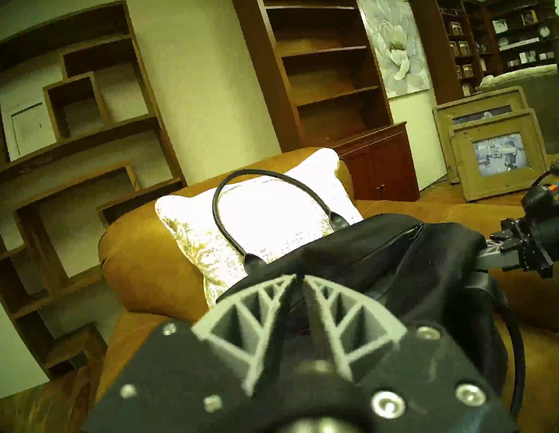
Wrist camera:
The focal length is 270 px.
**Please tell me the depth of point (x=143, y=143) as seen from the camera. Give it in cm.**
About 153.5 cm.

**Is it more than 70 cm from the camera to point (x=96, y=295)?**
Yes.

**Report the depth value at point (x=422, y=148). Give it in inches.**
About 108.4 in.

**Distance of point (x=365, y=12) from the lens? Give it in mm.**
About 2179 mm.

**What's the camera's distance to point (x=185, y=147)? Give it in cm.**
About 165.1 cm.

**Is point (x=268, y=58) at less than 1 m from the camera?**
No.

